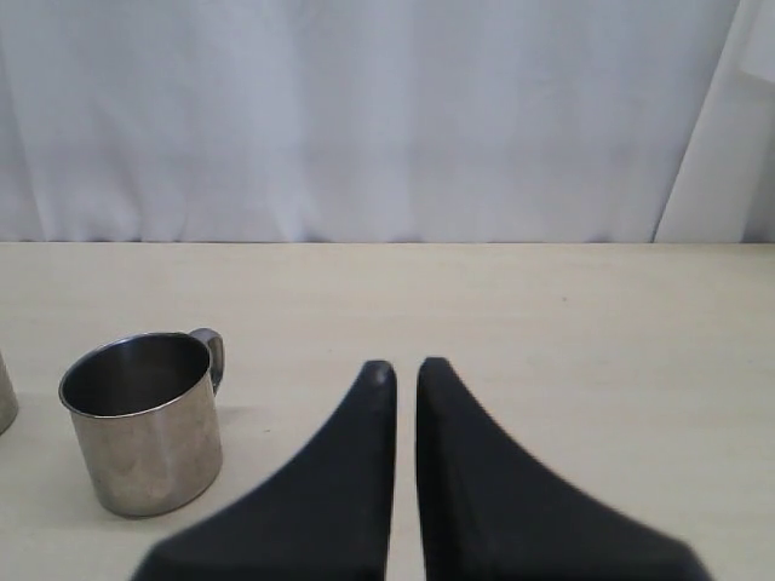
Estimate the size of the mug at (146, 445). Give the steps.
True size ≈ 11.0 cm
Opposite edges: (138, 335), (152, 515)
Apparent size = √((152 − 138)² + (515 − 335)²) = 181 px
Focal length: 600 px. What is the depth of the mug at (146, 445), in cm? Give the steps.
Depth = focal length × true size ÷ apparent size = 600 × 11.0 ÷ 181 = 36.5 cm
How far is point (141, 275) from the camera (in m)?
0.647
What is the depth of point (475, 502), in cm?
6.6
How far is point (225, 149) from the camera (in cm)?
66.9
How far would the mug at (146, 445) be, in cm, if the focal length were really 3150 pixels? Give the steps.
Depth = focal length × true size ÷ apparent size = 3150 × 11.0 ÷ 181 = 191.4 cm
